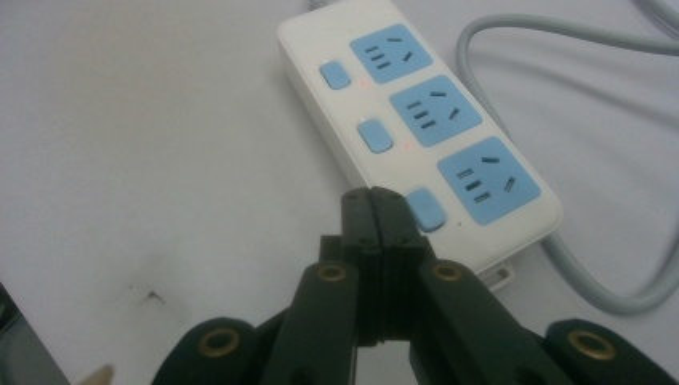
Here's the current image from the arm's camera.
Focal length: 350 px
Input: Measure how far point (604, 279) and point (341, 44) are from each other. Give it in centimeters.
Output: About 17.5 cm.
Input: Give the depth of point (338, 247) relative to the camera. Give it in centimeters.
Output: The camera is 8.6 cm from point (338, 247).
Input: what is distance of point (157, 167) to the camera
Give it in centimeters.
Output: The camera is 19.0 cm from point (157, 167).
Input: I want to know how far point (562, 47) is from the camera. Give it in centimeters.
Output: Around 22.3 cm.
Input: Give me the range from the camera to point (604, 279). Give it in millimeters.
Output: The camera is 163 mm from point (604, 279).
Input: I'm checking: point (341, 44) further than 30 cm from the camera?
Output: no
